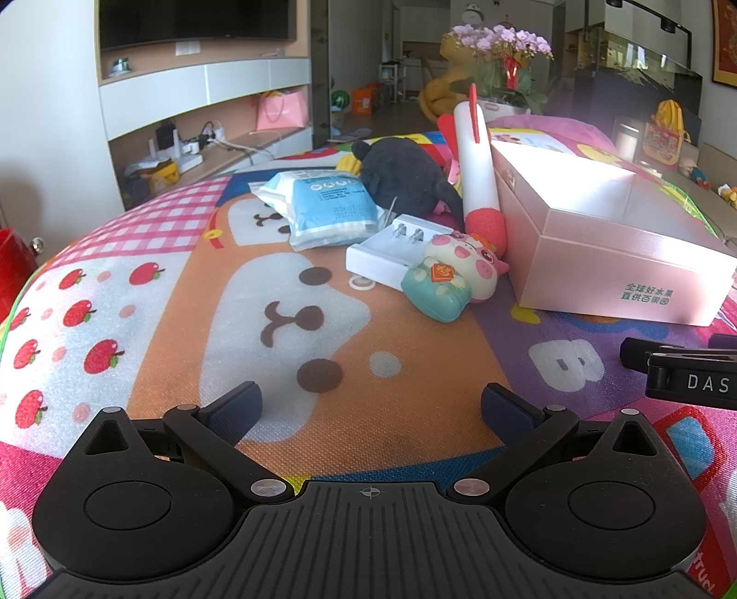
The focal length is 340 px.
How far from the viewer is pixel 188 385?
0.155 m

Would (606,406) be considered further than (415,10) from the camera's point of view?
No

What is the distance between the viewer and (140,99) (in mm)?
829

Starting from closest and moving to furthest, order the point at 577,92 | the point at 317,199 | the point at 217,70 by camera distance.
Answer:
the point at 317,199, the point at 217,70, the point at 577,92

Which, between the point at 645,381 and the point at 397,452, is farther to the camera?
the point at 645,381

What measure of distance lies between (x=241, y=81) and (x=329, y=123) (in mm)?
1200

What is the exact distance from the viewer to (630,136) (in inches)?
26.89

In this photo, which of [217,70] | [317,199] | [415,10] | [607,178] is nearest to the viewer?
[317,199]

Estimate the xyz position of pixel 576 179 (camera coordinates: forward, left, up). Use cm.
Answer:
(31.3, -22.7, 13.7)

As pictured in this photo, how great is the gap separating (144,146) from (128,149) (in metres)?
0.111

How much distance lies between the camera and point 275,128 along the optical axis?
197.9 cm

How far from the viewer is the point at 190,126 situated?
4.727ft

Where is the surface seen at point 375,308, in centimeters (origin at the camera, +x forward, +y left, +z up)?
(20.5, -0.3, -0.2)

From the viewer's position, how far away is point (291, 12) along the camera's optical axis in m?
1.594

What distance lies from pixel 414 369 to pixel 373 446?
4.7 cm

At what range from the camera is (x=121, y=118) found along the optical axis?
0.784 metres

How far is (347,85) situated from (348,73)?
0.165 metres

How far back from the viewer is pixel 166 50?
962 mm

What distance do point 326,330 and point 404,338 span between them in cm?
4.3

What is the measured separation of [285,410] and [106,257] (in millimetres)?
239

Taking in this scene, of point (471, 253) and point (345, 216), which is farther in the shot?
point (345, 216)

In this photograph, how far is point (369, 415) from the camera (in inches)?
5.79

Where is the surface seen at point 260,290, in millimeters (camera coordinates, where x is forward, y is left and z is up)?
(217, 71, 9)
